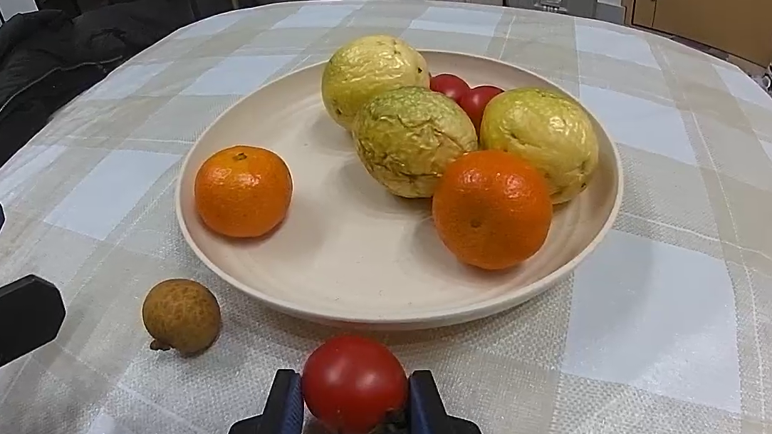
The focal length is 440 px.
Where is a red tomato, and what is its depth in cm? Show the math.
Pixel: (354, 383)
Opposite edges: (312, 414), (392, 353)
Size in the image = √((392 - 312)² + (414 - 353)²) = 101 px
Real size ≈ 2.9 cm
Depth = focal length × real size / size in the image = 440 × 2.9 / 101 = 12.6 cm
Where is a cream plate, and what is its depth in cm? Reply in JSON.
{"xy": [354, 279], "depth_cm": 17.6}
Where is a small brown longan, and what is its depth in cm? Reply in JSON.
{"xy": [181, 316], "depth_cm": 14.8}
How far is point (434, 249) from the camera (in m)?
0.180
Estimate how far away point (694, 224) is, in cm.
17.4
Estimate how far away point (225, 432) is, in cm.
14.2
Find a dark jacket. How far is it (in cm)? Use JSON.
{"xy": [11, 93], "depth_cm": 53.3}
